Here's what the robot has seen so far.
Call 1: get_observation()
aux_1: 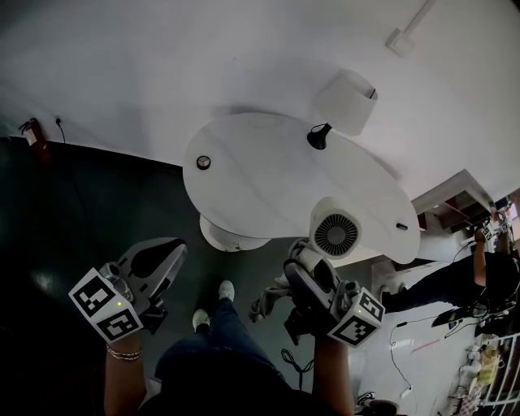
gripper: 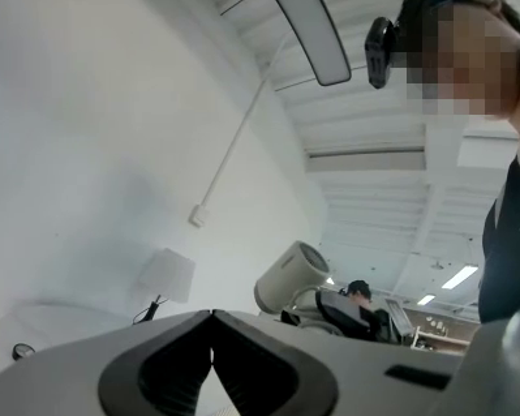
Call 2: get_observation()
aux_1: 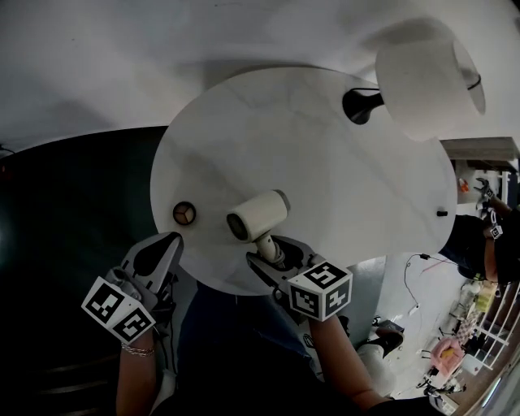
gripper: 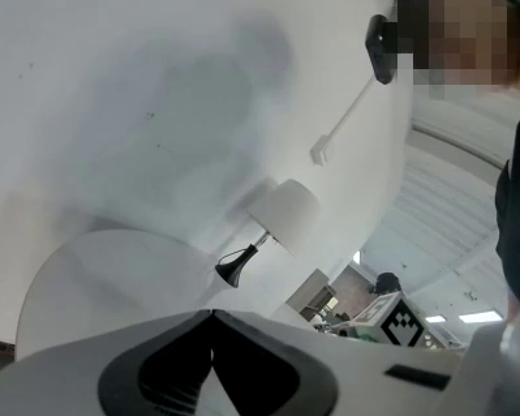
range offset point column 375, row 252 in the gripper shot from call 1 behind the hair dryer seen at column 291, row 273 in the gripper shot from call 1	3.18 m
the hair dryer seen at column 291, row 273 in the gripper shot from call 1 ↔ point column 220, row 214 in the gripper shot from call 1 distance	0.89 m
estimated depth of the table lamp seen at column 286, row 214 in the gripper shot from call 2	0.56 m
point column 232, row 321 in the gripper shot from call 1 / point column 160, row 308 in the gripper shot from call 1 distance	0.95 m
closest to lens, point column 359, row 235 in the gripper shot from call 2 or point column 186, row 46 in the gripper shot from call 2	point column 186, row 46 in the gripper shot from call 2
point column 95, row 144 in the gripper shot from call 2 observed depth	0.30 m
